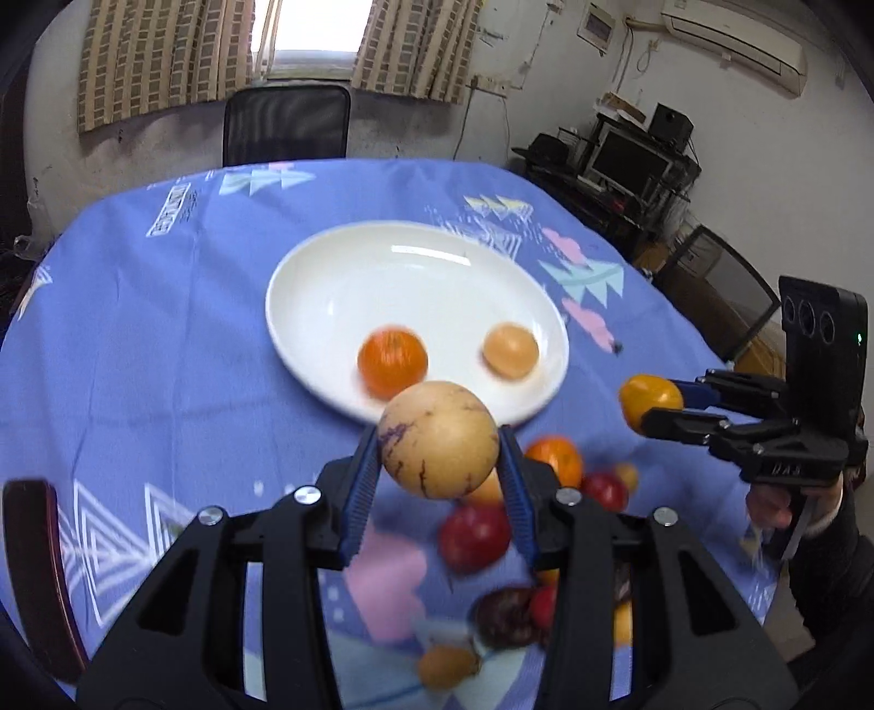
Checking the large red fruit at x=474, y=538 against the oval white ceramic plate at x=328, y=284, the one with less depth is the large red fruit.
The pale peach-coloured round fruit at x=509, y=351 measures 0.047 meters across.
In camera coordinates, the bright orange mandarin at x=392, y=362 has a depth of 0.205 meters.
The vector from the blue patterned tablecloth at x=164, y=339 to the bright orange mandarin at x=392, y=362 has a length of 0.197 meters.
